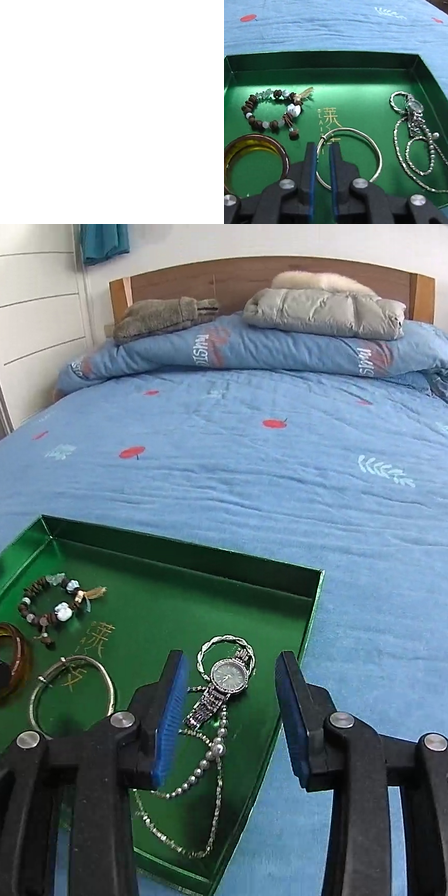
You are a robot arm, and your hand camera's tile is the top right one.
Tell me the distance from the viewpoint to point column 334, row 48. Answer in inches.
Estimated at 12.7 inches.

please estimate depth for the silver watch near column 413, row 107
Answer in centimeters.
Somewhere near 22.5 centimeters.

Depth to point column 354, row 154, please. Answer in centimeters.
The depth is 19.4 centimeters.

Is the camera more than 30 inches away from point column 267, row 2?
no

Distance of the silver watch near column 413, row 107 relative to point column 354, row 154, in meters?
Straight line: 0.097 meters.

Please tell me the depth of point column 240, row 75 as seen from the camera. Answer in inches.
I'd estimate 9.8 inches.

